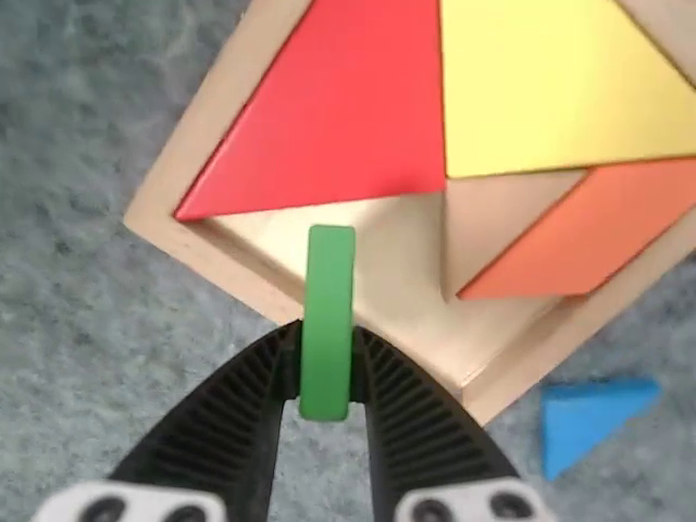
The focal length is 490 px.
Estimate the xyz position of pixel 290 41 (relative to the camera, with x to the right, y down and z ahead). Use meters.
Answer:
(-0.012, -0.051, 0.119)

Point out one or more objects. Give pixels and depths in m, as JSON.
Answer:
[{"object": "light blue triangle", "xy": [588, 418], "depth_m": 0.163}]

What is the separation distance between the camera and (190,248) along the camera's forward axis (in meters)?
0.14

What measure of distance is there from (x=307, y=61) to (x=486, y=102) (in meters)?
0.04

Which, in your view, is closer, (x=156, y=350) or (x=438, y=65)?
(x=438, y=65)

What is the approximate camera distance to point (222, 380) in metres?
0.10

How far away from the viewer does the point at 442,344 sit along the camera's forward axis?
6.20 inches

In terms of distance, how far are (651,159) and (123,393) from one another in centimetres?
17.4

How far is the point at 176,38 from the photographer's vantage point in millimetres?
122

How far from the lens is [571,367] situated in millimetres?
164

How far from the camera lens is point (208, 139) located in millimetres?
127

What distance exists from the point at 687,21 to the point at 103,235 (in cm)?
16.0

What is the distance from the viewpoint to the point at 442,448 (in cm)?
8.7

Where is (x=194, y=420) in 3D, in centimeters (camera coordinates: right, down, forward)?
(-2.7, 3.0, 9.1)

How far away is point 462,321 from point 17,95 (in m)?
0.14

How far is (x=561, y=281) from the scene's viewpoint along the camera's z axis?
5.63 inches

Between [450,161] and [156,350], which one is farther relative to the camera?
[156,350]

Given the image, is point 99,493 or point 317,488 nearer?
point 99,493
